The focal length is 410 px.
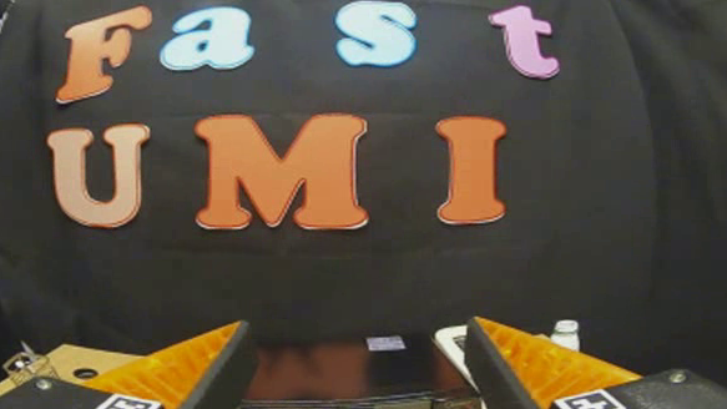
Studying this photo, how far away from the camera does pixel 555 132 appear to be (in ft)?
3.107

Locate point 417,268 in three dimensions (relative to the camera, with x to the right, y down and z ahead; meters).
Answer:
(0.122, 0.169, 0.914)

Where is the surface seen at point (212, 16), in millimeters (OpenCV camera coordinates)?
(-378, -532, 865)

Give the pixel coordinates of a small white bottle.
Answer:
(564, 334)

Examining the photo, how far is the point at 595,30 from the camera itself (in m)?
0.956

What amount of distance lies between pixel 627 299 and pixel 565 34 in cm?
87.9

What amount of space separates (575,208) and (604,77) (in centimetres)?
43.9

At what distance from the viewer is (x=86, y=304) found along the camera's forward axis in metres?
0.852

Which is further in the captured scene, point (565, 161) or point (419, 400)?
point (565, 161)

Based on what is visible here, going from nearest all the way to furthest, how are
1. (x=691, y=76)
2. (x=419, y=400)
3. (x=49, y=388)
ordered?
1. (x=49, y=388)
2. (x=419, y=400)
3. (x=691, y=76)

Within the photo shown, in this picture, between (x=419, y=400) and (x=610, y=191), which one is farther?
(x=610, y=191)

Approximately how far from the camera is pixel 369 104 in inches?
35.43

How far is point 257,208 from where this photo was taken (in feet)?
2.897

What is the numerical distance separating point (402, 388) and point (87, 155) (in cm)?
92.4

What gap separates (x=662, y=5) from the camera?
83.6 cm

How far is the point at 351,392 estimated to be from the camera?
44.2 centimetres

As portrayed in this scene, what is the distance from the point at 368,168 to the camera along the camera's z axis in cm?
90.0

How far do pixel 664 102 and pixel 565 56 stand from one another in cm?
33.8
